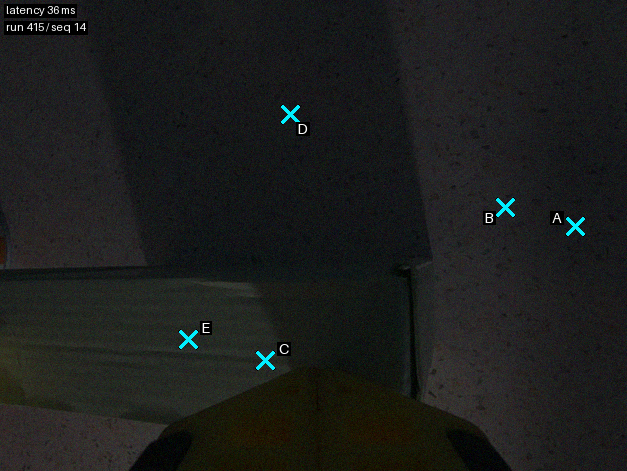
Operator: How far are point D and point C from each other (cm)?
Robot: 14.6
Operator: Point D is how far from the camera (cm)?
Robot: 21.1
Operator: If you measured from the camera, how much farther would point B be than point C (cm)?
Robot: 7.6
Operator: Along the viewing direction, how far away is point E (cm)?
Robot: 10.7
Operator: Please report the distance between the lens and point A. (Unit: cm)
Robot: 16.7
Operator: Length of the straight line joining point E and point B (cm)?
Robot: 14.2
